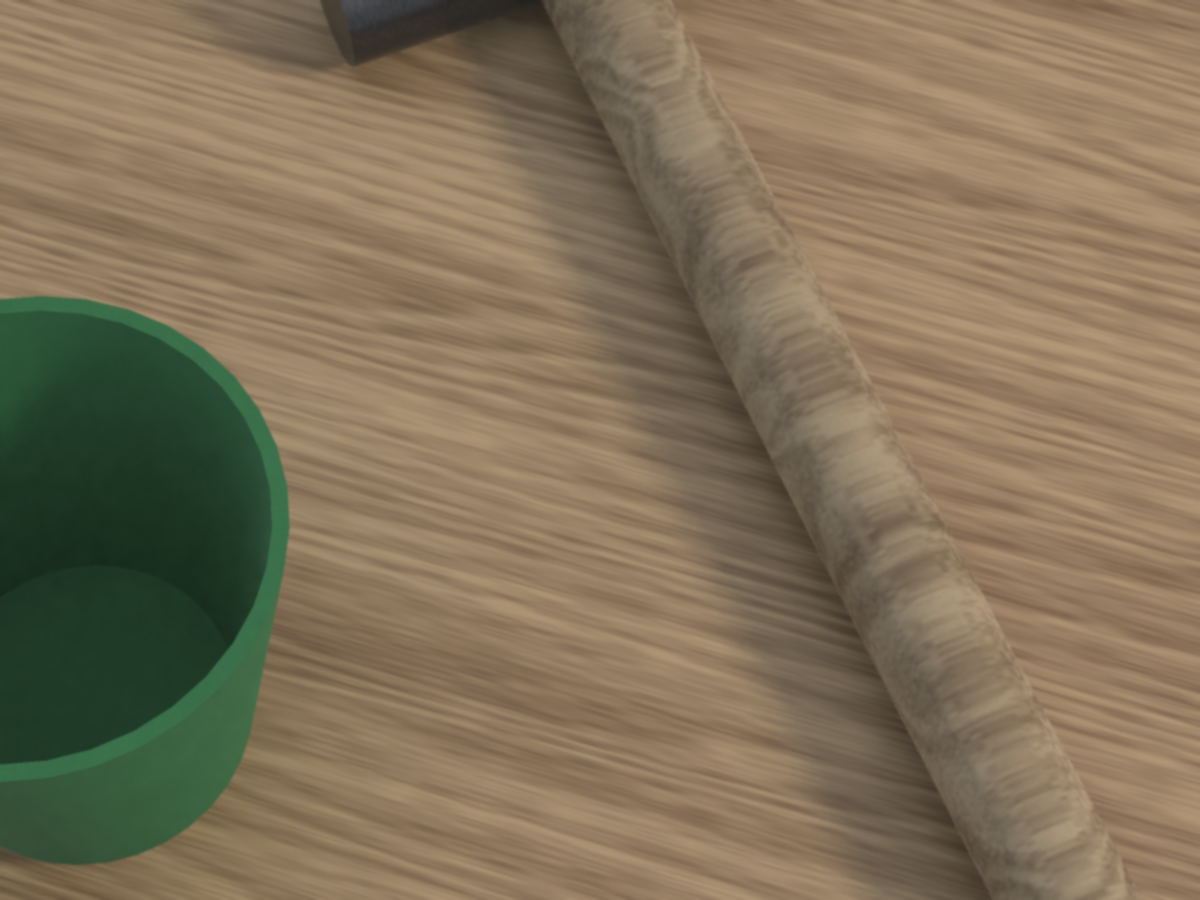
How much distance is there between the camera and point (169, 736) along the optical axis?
0.485 meters

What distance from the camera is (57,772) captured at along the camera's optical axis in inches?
18.77

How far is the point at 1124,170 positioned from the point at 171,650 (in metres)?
0.227

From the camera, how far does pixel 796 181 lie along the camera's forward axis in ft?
2.054

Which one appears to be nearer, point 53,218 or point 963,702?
point 963,702

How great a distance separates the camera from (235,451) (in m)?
0.518

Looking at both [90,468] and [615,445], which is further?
[615,445]

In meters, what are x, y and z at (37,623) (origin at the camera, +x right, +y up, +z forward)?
(-0.110, -0.034, 0.573)

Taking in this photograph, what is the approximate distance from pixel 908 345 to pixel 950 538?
2.24 inches

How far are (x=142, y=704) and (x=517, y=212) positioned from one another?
134 millimetres

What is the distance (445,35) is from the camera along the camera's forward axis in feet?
2.077

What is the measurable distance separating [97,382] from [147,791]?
0.247 feet

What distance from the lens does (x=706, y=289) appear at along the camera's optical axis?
0.592 metres

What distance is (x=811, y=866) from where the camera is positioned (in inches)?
21.95

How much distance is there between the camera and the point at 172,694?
1.860 feet

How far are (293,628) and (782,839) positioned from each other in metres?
0.105

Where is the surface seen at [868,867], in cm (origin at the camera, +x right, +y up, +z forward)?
(5.1, -7.9, 55.8)

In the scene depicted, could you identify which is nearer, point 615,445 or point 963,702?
point 963,702

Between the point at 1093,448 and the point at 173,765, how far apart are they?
205 millimetres

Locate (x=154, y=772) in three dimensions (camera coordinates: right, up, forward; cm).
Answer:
(-7.6, -5.5, 50.1)

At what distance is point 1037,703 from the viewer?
55.2cm
